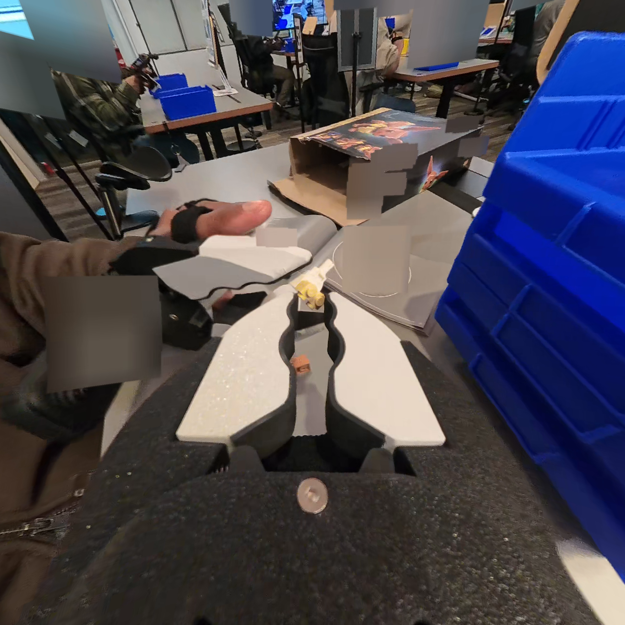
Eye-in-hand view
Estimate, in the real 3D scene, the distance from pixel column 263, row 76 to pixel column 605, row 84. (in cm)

452.0

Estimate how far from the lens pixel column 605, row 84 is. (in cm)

14.5

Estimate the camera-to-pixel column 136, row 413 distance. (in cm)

6.8

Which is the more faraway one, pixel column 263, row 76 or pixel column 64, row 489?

pixel column 263, row 76

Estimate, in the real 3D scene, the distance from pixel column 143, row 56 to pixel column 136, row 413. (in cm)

210.4

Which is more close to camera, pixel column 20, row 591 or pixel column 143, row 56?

pixel column 20, row 591

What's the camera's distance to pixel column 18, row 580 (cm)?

17.7

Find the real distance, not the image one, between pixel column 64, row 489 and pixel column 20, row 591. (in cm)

6.0

